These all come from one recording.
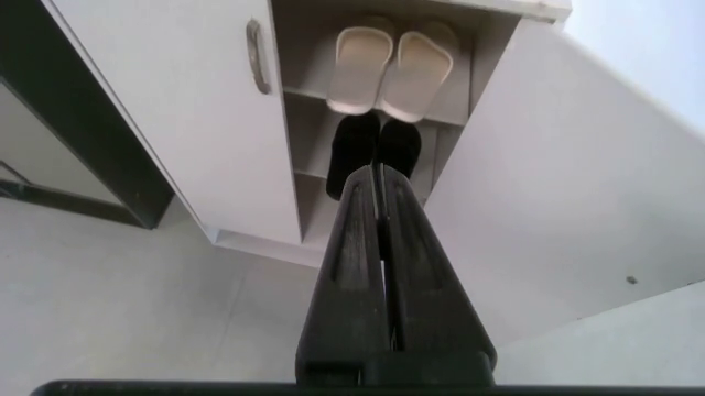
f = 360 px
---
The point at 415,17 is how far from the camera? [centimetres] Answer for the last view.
61.7cm
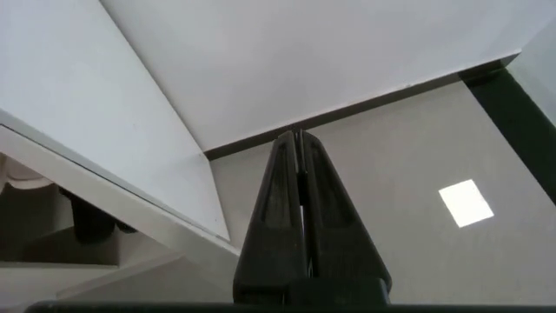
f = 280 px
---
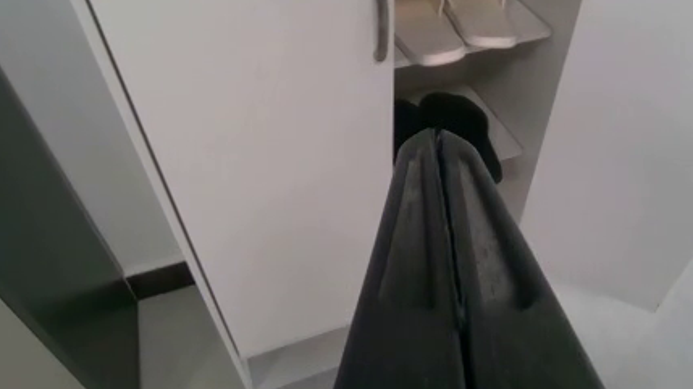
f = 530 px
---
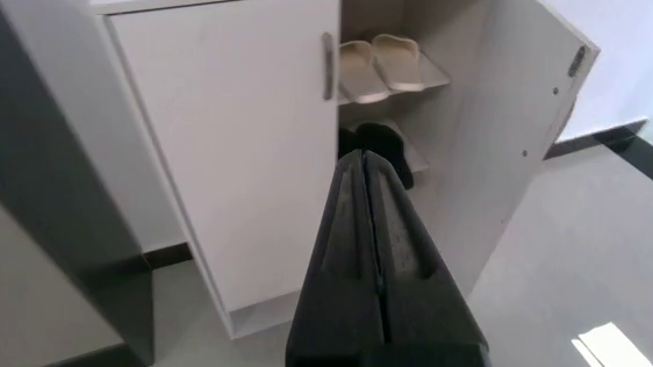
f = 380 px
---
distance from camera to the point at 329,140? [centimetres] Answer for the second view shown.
87.9cm
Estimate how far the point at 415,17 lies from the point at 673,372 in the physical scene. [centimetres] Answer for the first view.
99.9cm
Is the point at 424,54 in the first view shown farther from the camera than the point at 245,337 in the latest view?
No
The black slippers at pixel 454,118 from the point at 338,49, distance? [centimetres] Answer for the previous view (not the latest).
30.5cm
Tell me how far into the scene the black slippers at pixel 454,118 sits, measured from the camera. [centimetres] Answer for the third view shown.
70.1cm
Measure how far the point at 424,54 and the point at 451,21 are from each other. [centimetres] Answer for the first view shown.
11.2cm
